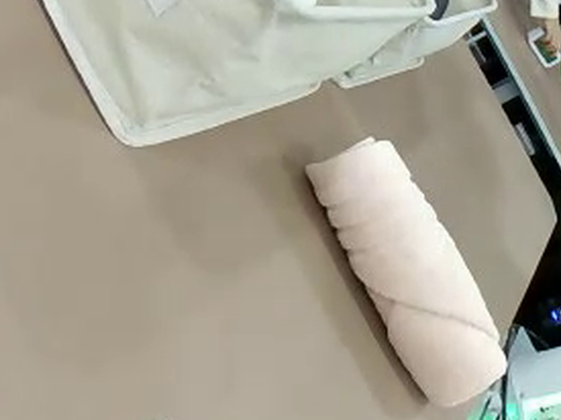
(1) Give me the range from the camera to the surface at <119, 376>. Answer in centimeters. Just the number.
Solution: 35.2
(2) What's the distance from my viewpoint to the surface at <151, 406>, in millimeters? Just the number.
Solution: 358
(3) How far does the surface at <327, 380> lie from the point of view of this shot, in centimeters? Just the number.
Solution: 48.1
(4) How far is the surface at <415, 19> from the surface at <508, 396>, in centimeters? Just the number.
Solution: 70.4
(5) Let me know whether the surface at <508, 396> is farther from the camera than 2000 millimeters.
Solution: No
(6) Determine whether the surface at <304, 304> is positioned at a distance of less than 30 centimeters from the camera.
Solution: No
